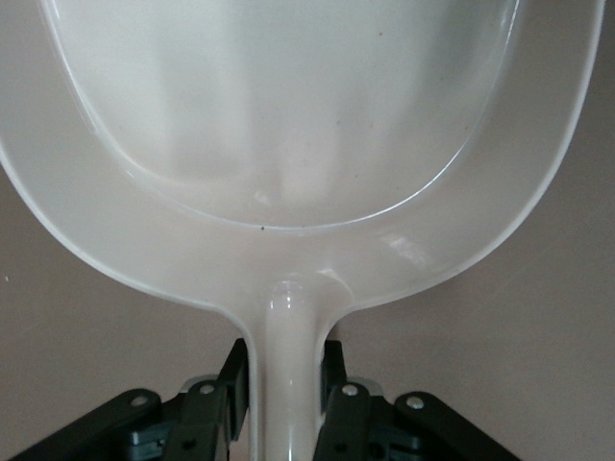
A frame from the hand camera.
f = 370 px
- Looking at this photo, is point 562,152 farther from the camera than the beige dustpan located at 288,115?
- no
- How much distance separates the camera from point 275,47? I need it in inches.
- 6.3 in
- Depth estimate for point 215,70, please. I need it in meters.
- 0.164 m
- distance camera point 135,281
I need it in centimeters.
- 13.9 cm
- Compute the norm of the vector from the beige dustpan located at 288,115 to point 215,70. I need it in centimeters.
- 3.7 cm
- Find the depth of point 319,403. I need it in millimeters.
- 143 mm
